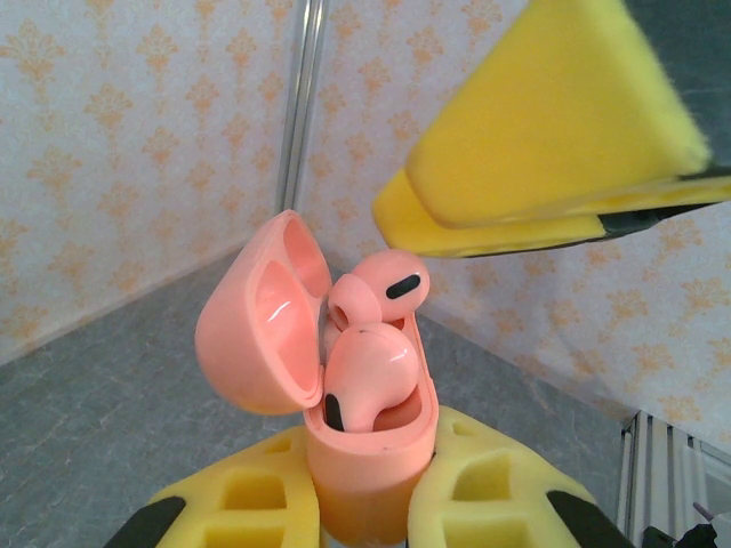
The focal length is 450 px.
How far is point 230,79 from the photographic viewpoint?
665mm

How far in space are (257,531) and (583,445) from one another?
2.288 feet

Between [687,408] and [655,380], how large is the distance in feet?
0.195

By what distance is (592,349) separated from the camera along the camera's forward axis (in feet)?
2.370

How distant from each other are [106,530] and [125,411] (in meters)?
0.137

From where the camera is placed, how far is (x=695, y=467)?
0.641 m

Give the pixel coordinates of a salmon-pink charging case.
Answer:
[368, 458]

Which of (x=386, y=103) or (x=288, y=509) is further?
(x=386, y=103)

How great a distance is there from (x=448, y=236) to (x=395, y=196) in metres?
0.016

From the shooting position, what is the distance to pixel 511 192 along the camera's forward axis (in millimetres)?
70

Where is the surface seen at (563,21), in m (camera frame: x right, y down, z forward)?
(0.028, -0.035, 0.061)

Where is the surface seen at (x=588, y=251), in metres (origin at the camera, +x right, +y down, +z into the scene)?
(0.340, -0.035, 0.665)

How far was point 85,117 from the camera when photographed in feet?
1.679

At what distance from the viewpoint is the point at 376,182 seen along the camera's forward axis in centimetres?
80.6

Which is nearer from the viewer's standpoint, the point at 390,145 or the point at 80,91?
the point at 80,91

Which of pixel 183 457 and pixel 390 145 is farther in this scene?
pixel 390 145

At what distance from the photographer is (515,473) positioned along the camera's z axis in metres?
0.065

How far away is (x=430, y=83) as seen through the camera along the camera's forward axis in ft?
2.257
